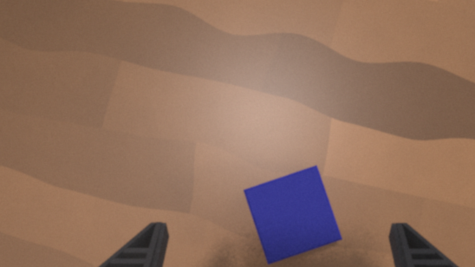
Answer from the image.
Input: Is the arm lined up on the spot at pixel (461, 35), give or take 50 millimeters? (yes/no)
Output: no
Input: Is the arm lined up on the spot at pixel (168, 153), give or take 50 millimeters? (yes/no)
Output: no
Input: Checking: how far is the cube from my camera right now, in millimeters? Reply in plain English.
Output: Its depth is about 228 millimeters.
Input: Depth reading at the spot at pixel (461, 35), in millimeters? Reply in plain English.
Output: Looks like 270 millimeters.
Input: How far forward until the jaws are level with the spot at pixel (168, 153), in millimeters? Reply in plain English.
Output: I'd say 112 millimeters.
